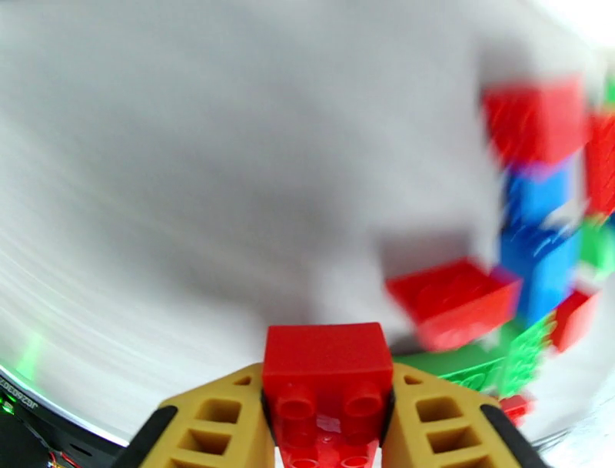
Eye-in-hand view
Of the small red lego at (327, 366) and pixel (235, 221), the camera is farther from pixel (235, 221).
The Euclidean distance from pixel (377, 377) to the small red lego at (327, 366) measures 1.2 cm.
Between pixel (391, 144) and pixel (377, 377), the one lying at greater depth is pixel (391, 144).
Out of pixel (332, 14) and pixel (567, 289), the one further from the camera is pixel (567, 289).
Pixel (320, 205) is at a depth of 11.4 cm.
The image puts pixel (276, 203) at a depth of 10.9 cm.
